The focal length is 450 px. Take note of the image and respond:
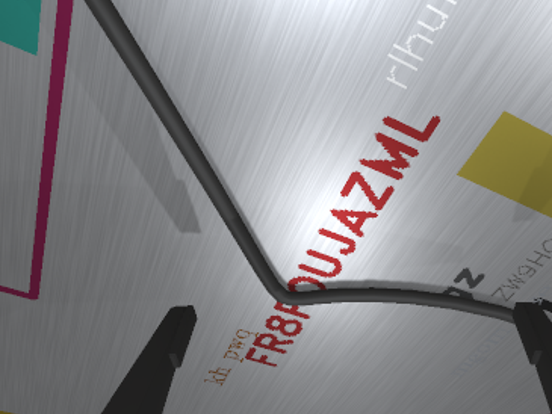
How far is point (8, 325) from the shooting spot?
0.613ft

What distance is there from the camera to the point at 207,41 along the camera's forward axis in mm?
115

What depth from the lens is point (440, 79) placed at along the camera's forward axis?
112 millimetres

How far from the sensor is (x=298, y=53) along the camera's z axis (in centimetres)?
11.3

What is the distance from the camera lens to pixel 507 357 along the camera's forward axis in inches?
6.75

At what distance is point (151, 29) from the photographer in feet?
0.38

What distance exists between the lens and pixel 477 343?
0.553 feet

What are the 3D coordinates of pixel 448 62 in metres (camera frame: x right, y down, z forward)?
(0.043, -0.036, 0.109)

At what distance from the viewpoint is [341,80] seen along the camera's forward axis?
4.56 inches

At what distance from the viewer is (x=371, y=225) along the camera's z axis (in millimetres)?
141
